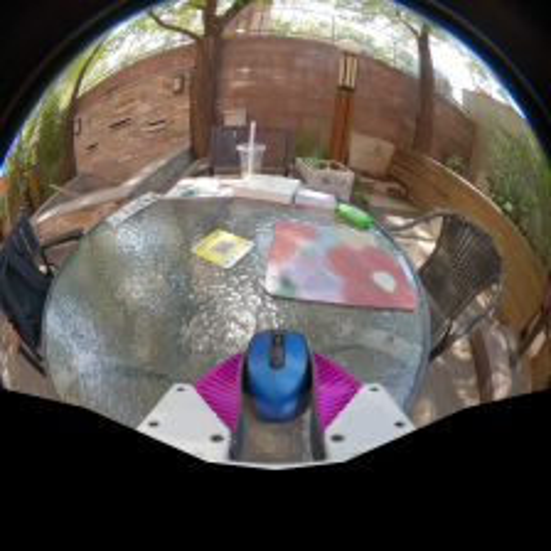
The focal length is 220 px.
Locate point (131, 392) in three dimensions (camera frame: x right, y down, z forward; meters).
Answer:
(-0.165, 0.135, 0.175)

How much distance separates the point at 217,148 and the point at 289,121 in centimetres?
231.4

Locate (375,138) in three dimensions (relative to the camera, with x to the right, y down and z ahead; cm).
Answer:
(161.3, -220.7, 269.5)

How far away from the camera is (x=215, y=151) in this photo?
1074 mm

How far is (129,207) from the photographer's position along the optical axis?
477mm

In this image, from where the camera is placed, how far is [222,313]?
271 mm

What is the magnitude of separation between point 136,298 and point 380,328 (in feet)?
1.166

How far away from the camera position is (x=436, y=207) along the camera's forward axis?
211.6 centimetres

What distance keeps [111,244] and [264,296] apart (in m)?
0.360

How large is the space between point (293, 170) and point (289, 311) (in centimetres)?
102.6

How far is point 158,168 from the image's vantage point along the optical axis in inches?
68.81

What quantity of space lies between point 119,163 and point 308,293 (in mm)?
3944

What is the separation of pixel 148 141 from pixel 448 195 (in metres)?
4.268

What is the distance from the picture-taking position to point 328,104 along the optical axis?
2.449 metres

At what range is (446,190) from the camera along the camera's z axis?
1.855 metres

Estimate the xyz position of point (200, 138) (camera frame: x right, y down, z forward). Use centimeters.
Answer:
(-106.9, -192.8, 247.0)

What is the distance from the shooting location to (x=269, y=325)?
0.264 meters

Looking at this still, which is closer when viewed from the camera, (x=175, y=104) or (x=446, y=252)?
(x=446, y=252)

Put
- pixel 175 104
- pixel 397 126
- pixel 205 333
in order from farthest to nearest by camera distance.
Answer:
pixel 397 126, pixel 175 104, pixel 205 333

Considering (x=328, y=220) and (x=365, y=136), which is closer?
(x=328, y=220)

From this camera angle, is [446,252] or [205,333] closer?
[205,333]

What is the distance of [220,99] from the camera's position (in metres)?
2.284

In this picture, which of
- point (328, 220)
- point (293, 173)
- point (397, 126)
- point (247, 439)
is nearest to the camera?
point (247, 439)
